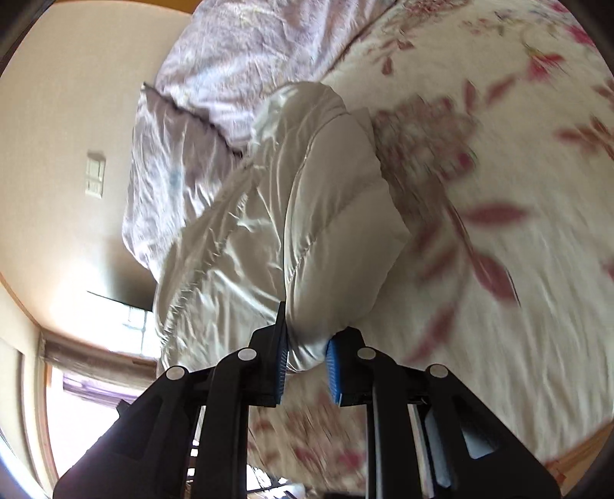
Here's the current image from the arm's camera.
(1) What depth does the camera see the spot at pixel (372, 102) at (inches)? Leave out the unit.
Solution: 8.0
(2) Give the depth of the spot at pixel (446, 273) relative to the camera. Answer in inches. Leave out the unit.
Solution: 4.5
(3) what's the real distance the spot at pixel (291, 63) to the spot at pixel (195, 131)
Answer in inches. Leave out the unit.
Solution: 10.1
